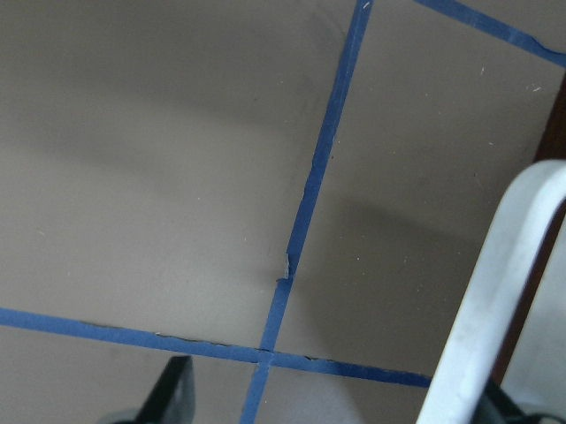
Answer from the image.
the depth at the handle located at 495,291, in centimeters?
Roughly 15 centimeters.
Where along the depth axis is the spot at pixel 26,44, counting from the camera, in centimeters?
Roughly 21 centimeters from the viewpoint.
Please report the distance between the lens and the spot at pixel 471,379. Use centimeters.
It's roughly 12 centimeters from the lens.
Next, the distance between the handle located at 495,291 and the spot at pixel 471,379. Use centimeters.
Roughly 4 centimeters.
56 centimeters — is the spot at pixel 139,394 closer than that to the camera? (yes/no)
Yes.
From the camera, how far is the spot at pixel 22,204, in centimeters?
22 centimeters from the camera.
